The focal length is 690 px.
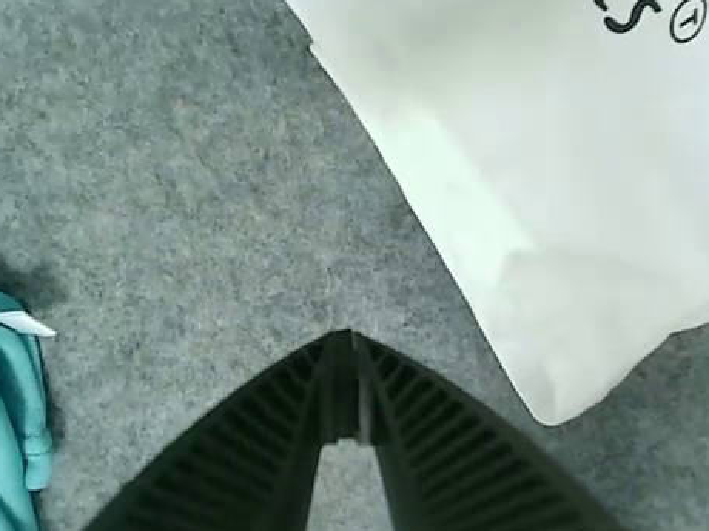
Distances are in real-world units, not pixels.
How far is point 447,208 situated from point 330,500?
11.1cm

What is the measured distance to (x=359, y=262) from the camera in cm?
20.7

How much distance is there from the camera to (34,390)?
0.220 m

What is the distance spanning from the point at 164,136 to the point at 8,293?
0.070m

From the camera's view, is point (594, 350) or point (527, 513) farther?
point (594, 350)

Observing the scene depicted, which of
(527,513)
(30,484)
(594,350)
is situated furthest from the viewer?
(30,484)

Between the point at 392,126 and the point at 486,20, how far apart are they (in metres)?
0.037

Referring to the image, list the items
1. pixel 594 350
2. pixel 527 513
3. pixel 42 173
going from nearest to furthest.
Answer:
pixel 527 513
pixel 594 350
pixel 42 173

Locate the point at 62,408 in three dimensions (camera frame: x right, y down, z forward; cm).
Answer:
(-9.3, 4.5, 23.0)

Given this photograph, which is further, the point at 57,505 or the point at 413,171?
the point at 57,505

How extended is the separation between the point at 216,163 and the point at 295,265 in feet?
0.122

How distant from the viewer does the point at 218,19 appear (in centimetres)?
18.3

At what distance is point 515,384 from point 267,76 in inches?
4.28

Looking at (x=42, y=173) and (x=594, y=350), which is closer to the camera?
(x=594, y=350)

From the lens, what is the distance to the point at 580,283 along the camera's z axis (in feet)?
0.622

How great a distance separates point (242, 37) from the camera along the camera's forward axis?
184 millimetres

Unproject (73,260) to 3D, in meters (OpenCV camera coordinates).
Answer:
(-0.082, -0.002, 0.211)

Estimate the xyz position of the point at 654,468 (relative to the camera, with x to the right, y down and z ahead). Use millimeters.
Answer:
(99, 67, 228)

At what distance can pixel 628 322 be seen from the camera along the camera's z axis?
0.179 metres

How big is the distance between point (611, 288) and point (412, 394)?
0.097m

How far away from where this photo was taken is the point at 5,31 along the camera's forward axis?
18.7 centimetres

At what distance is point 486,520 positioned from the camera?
3.41 inches

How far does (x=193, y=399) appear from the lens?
22.7 centimetres
